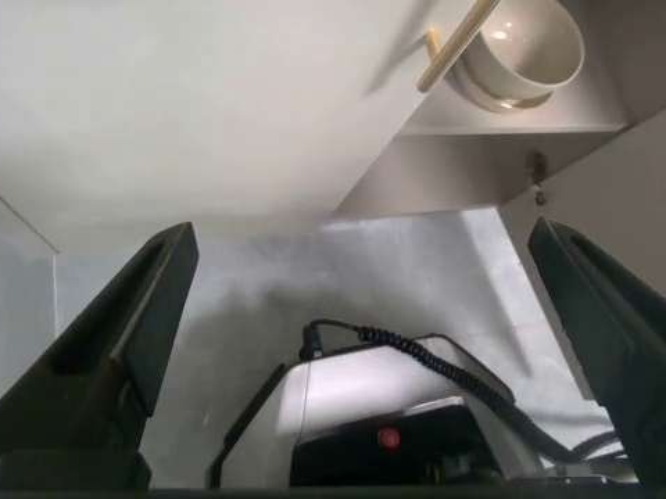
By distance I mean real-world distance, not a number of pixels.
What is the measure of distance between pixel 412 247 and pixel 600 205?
361 millimetres

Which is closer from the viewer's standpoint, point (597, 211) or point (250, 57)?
point (250, 57)

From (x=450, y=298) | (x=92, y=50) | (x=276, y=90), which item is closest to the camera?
(x=92, y=50)

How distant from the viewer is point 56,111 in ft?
1.087

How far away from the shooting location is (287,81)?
0.361 metres

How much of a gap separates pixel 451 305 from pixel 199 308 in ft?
1.665

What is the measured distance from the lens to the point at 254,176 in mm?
533

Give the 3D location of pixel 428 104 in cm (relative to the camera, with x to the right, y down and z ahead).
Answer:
(11.4, -17.5, 54.4)

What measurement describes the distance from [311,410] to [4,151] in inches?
16.74

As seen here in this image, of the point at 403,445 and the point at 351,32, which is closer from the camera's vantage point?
the point at 351,32

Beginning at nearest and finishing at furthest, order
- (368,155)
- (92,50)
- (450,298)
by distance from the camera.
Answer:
(92,50) → (368,155) → (450,298)

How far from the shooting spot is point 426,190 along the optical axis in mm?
894

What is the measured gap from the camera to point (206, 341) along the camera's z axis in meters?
0.785

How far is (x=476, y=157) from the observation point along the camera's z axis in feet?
3.064

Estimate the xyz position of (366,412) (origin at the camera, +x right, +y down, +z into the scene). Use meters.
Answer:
(0.044, 0.215, 0.590)

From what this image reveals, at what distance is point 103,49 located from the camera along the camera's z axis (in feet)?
0.934

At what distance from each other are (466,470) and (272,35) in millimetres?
594

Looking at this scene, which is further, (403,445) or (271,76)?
(403,445)

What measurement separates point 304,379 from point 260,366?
0.817ft

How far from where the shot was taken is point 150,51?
297 millimetres

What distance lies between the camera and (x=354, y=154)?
20.95 inches

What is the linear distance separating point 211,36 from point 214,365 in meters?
0.607

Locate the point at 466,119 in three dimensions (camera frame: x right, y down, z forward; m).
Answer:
(0.165, -0.161, 0.558)
